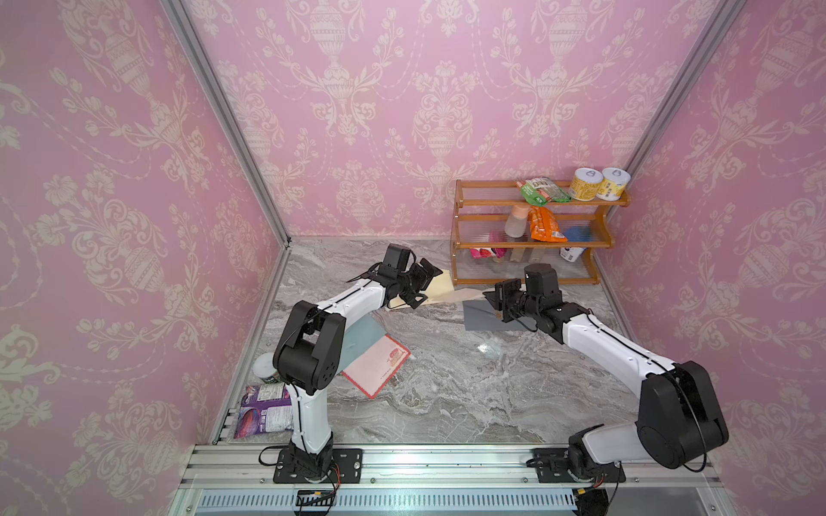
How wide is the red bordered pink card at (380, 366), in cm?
11.1
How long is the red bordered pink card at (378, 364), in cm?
16.8
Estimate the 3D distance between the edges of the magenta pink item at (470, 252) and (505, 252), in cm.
11.7
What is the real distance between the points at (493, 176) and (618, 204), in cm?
37.3
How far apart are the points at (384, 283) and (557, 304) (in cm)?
37.7
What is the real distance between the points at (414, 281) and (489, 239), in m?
0.345
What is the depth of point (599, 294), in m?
1.070
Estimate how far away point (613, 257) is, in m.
1.144
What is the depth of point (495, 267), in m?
1.135
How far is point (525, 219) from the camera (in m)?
0.979
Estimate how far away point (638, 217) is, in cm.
100.8
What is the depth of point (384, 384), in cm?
87.9
